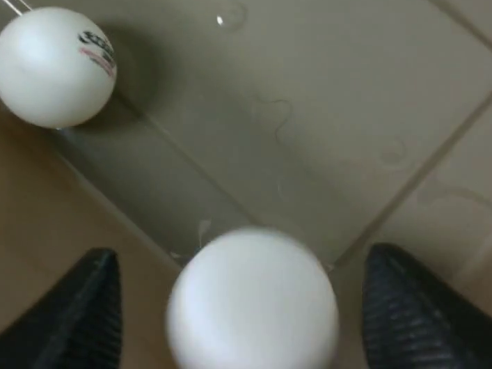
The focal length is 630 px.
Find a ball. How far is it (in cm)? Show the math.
Position in the image: (55, 68)
Endpoints: (9, 23), (97, 112)
Apparent size = √((97 − 9)² + (112 − 23)²) = 125 px
Actual size ≈ 3.9 cm
Distance from the camera = focal length × actual size ÷ apparent size = 630 × 3.9 ÷ 125 = 19.7 cm
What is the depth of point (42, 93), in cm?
19.3
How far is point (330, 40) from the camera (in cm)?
22.7
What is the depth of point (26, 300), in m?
0.16
